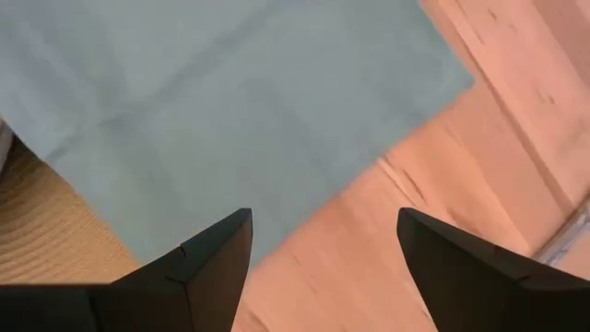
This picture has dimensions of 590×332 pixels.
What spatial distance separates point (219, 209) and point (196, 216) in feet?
0.047

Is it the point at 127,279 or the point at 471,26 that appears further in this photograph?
the point at 471,26

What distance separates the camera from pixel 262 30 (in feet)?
0.616

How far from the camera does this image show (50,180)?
173 mm

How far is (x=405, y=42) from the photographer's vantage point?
0.198 m

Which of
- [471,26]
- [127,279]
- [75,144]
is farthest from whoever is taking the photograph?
[471,26]

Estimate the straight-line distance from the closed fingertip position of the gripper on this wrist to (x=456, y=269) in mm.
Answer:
47

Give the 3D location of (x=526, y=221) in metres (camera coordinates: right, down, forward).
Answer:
(0.162, 0.038, 0.207)

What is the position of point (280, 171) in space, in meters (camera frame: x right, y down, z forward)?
(-0.010, 0.003, 0.189)

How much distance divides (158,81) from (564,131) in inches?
10.93

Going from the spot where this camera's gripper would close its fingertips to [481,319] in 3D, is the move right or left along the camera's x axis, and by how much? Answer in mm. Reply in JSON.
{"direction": "right", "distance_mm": 31}

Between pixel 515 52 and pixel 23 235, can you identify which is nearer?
pixel 23 235

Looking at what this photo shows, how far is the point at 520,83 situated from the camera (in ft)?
0.678

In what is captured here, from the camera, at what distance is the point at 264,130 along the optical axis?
0.615 ft

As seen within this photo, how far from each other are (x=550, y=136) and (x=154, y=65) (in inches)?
10.67

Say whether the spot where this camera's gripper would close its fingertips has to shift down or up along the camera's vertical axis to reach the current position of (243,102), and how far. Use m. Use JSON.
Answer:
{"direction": "up", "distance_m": 0.059}

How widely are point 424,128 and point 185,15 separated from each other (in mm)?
169

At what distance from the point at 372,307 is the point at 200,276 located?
0.543 ft

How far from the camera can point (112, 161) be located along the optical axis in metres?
0.176

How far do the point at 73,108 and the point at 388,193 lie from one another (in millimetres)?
197

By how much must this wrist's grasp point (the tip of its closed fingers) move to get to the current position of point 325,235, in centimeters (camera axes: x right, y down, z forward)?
(0.8, 2.5, 8.3)

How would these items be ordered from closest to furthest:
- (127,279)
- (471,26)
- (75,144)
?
(127,279) → (75,144) → (471,26)

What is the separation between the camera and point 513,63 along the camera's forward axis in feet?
0.677

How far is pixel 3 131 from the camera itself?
0.159 meters

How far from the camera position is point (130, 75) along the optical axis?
0.178 meters

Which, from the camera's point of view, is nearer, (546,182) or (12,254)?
(12,254)

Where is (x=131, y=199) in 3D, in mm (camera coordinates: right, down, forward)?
(-99, 19, 178)
